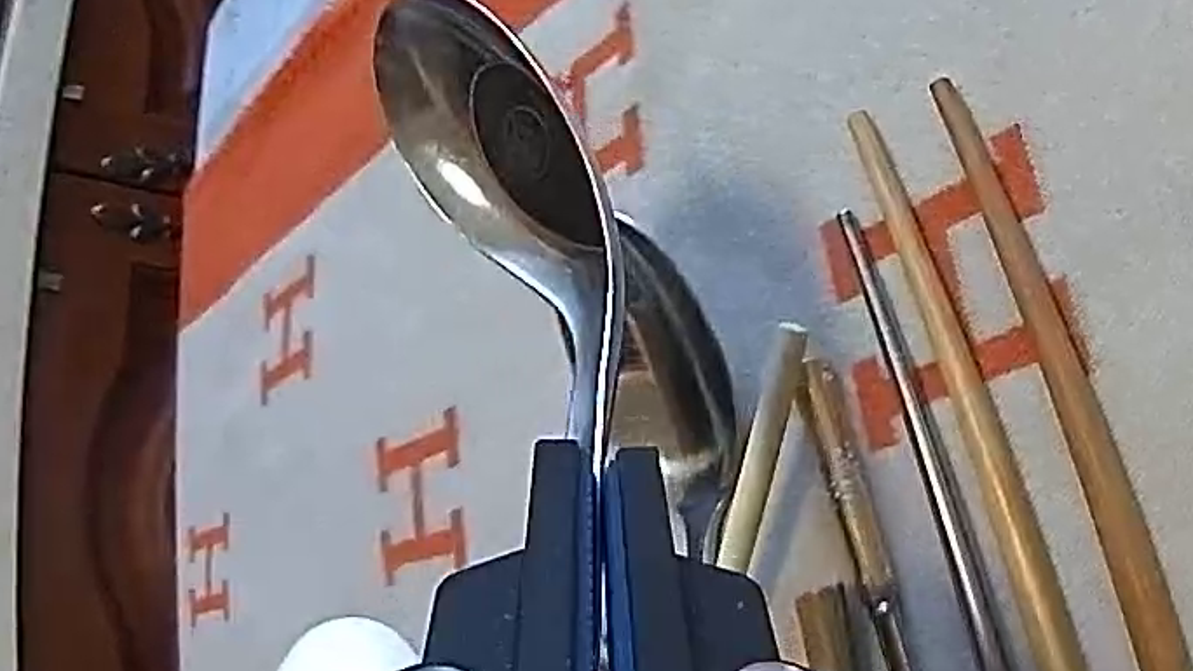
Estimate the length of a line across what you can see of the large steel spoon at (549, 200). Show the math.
True span: about 2.2 cm
Opposite edges: (473, 247), (595, 173)
Span in pixels = sqrt((595 - 473)^2 + (247 - 173)^2) = 143 px
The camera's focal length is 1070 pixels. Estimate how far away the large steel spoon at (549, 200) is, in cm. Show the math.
Depth = focal length * true span / span in pixels = 1070 * 2.2 / 143 = 16.5 cm
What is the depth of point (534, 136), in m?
0.166
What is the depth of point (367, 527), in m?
0.311
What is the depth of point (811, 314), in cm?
19.7
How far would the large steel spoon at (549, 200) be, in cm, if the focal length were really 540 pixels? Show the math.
Depth = focal length * true span / span in pixels = 540 * 2.2 / 143 = 8.3 cm
